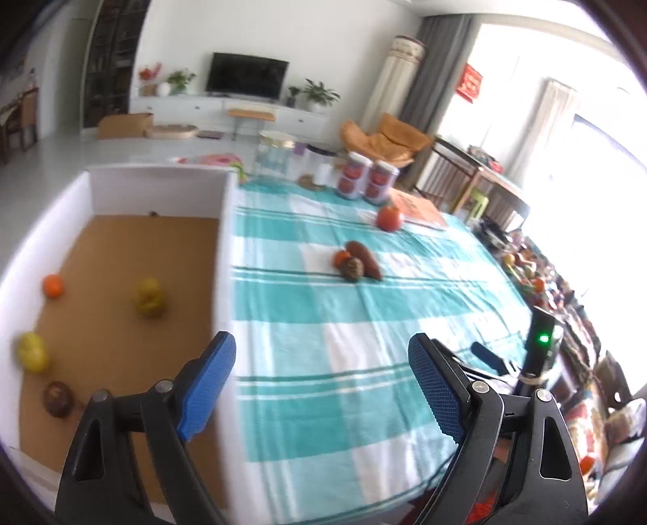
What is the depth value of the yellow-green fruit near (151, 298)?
Somewhere near 0.23 metres.
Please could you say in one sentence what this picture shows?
The picture shows two black gripper arms with blue pads above a cloth-covered table and an open box holding fruit-like items, in a bright living room.
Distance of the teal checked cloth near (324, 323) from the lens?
Depth: 0.34 metres.
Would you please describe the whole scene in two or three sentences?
A pair of dark gripper arms with blue pads reaches over a table covered with a teal and white checked cloth, next to an open box with white walls and a brown base. Several fruit-like items lie in the box and on the cloth, and a few jars stand at the far side of the table. Behind them is a bright living room with a television on a white cabinet, potted plants, a tan armchair and a large window with curtains.
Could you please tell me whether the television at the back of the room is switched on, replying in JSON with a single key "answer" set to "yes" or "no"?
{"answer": "no"}
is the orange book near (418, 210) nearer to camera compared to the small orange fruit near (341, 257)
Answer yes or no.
No
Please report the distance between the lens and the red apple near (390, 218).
The red apple near (390, 218) sits about 0.57 metres away.
